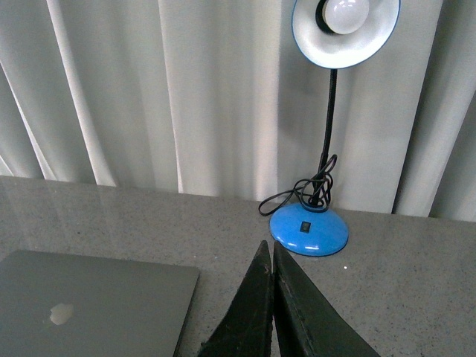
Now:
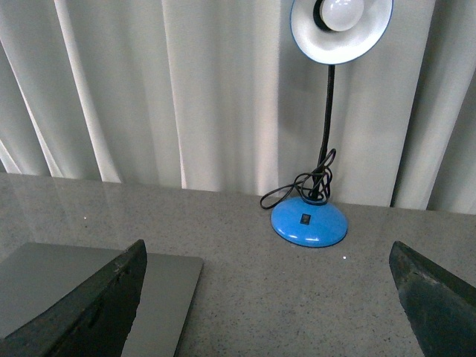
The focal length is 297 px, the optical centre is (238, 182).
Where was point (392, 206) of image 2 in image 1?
[394, 213]
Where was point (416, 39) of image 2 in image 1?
[421, 43]
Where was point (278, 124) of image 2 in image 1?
[278, 128]
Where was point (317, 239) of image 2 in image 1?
[317, 247]
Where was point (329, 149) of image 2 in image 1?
[330, 154]
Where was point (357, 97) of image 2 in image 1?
[359, 101]
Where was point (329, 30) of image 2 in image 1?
[332, 33]
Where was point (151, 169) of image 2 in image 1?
[147, 172]
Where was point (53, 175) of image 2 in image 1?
[46, 178]
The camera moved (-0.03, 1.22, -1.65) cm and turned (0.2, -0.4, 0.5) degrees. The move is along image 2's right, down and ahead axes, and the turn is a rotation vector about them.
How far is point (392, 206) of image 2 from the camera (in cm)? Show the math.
In image 1: (394, 213)
Lens distortion: small
Corrected for the turn = (394, 213) rotated by (-0.2, 0.4, -0.5) degrees = (397, 213)
Disparity in y = 213 − 206 = 7 px, too small to triangulate
Depth by eye ≈ 61.6 cm
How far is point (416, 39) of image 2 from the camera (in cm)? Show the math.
In image 1: (421, 43)
Lens distortion: small
Corrected for the turn = (421, 43) rotated by (-0.2, 0.4, -0.5) degrees = (422, 42)
Disparity in x = 422 − 416 = 6 px, too small to triangulate
Depth by eye ≈ 44.2 cm
